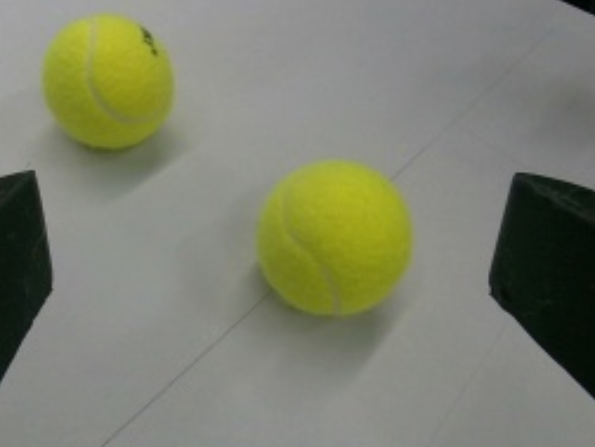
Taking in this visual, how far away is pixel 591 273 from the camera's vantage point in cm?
7.9

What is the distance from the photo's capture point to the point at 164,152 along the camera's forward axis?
0.920 feet

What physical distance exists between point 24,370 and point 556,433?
0.225 m

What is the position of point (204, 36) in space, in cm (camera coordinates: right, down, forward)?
(-6.6, -13.1, 35.8)

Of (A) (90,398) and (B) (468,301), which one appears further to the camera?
(B) (468,301)

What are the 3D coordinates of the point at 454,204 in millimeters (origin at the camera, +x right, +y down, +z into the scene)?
(89, -11, 307)

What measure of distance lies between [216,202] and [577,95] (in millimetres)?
301

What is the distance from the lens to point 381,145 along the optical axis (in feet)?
1.069

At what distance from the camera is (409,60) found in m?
0.395

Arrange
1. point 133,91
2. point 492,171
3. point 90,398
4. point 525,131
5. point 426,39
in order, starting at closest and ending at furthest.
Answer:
point 90,398 → point 133,91 → point 492,171 → point 525,131 → point 426,39

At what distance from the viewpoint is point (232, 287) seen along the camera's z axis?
9.34 inches

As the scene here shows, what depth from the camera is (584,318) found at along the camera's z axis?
0.081m

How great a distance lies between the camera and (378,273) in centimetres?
20.3

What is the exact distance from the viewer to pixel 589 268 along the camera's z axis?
80 mm

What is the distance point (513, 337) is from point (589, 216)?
0.195 m

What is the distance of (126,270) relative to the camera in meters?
0.229

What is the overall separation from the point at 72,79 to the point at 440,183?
0.212 metres

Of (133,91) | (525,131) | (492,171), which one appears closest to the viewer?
(133,91)

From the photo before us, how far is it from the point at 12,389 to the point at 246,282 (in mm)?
109

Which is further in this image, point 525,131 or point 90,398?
point 525,131

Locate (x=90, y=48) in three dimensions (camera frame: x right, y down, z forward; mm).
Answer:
(-96, -81, 230)

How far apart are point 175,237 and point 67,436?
0.102 metres

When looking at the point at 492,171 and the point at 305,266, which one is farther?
the point at 492,171
